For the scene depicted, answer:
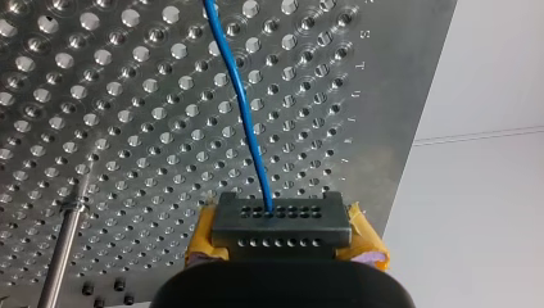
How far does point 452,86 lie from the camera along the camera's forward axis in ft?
3.676

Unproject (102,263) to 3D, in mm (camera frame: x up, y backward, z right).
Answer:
(-88, -346, -153)

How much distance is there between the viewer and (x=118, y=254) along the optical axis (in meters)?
0.340

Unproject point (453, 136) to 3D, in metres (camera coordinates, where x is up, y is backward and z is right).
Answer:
(0.090, -1.251, 0.580)

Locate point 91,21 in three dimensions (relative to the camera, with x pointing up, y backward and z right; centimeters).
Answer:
(7.2, -19.5, -9.1)

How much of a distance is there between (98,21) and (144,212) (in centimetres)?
15.5

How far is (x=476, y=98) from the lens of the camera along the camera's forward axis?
3.818ft

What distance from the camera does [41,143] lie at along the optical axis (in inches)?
9.58

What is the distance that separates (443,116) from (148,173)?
1123mm

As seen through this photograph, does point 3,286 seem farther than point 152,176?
Yes

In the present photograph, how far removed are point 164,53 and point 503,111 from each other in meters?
1.274

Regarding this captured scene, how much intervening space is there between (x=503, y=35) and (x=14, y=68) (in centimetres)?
113.5

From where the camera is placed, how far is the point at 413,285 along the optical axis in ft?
2.880

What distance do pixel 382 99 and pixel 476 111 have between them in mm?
1105

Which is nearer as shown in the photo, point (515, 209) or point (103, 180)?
point (103, 180)

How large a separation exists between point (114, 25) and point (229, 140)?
9.9 centimetres

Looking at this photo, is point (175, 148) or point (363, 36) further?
point (175, 148)

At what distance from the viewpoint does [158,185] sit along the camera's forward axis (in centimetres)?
28.4

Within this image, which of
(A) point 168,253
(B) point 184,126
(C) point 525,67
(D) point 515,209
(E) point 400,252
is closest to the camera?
(B) point 184,126

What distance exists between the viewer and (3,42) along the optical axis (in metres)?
0.196

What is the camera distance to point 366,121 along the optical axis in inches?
10.47

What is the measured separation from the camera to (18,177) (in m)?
0.262

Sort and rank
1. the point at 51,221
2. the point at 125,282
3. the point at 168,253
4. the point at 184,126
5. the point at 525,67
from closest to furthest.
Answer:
the point at 184,126
the point at 51,221
the point at 168,253
the point at 125,282
the point at 525,67
